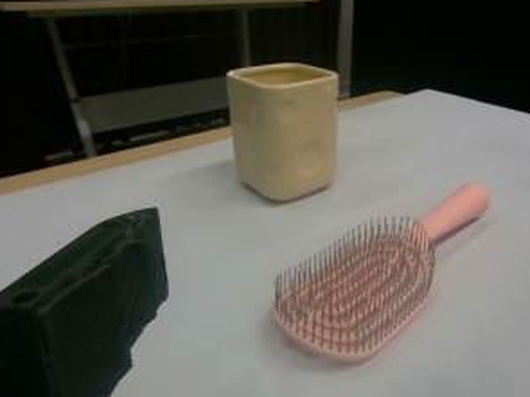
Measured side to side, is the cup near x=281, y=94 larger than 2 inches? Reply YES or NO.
YES
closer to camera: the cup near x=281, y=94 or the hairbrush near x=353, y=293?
The hairbrush
